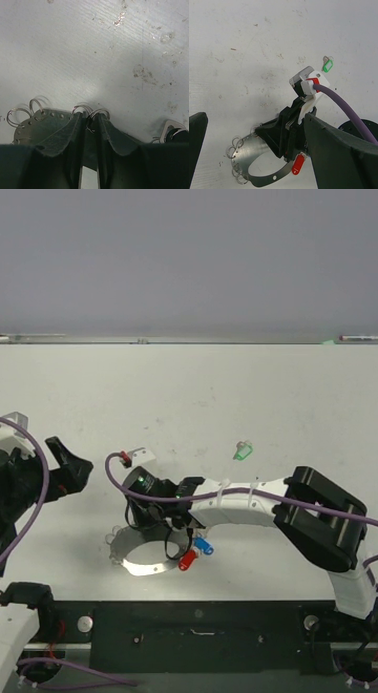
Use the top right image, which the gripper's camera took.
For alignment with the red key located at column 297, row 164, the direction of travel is right.
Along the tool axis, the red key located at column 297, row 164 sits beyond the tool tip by 5 centimetres.
